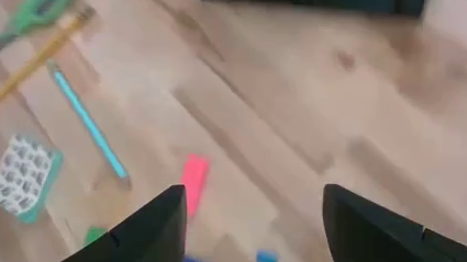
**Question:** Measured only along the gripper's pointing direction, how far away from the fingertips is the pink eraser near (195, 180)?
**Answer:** roughly 184 millimeters

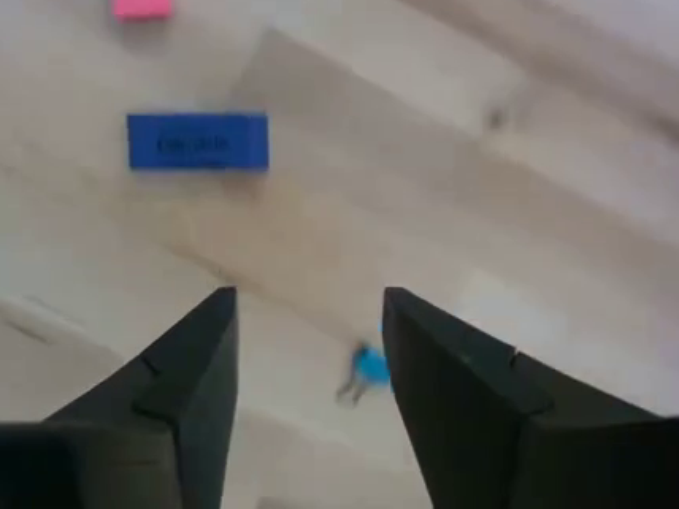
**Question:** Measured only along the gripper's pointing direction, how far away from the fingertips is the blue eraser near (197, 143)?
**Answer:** roughly 89 millimeters

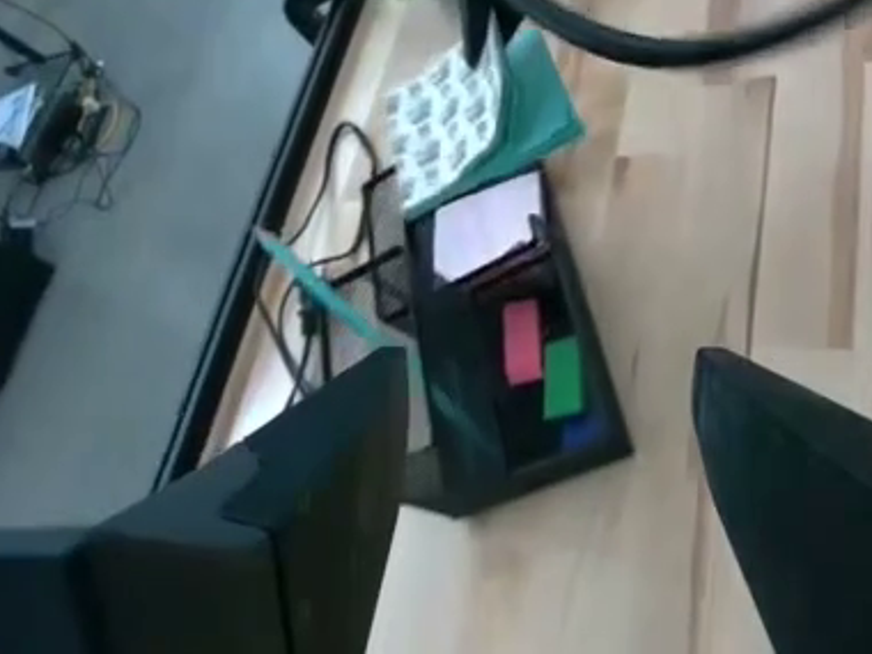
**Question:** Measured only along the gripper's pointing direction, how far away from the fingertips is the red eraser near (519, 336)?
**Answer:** roughly 262 millimeters

